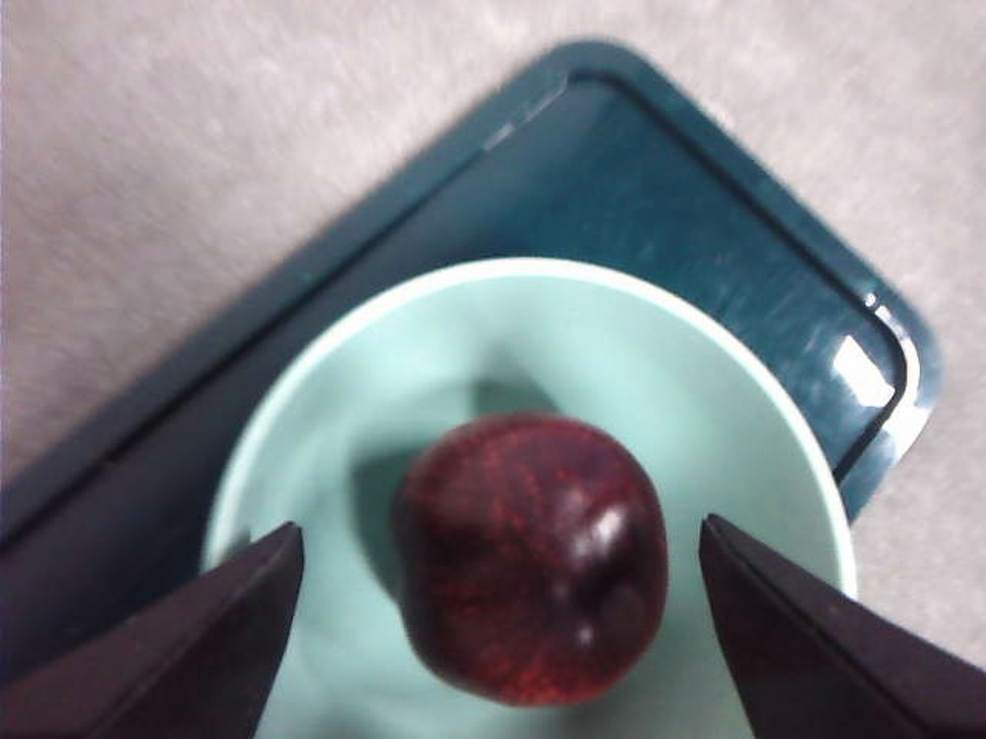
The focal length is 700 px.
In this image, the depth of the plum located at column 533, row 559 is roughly 12.0 cm.
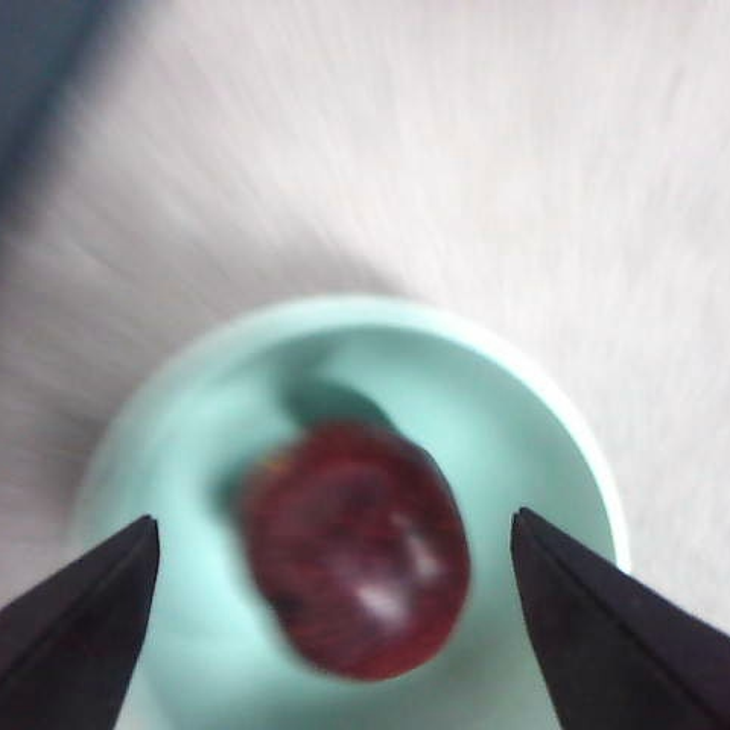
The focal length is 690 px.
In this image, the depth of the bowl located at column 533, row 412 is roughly 15.9 cm.
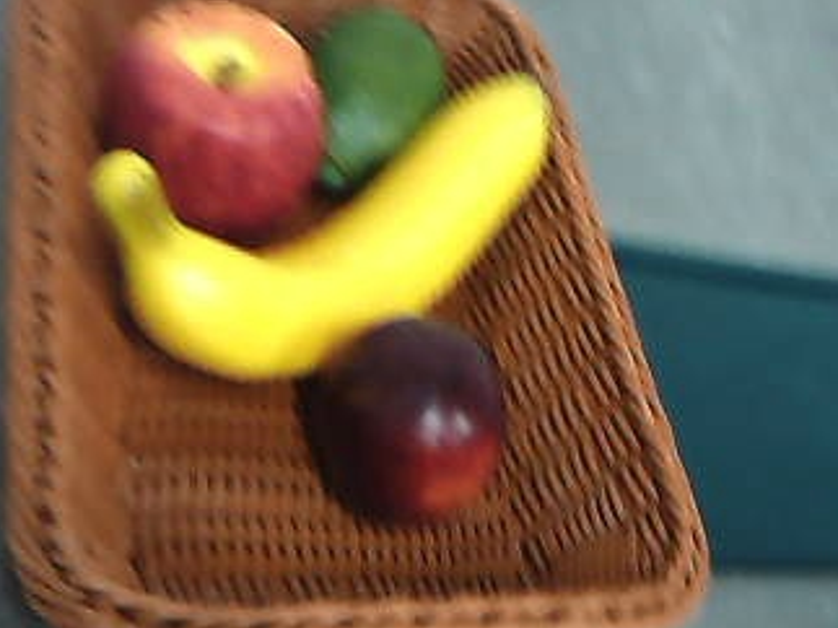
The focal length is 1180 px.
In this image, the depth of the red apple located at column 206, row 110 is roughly 35.7 cm.
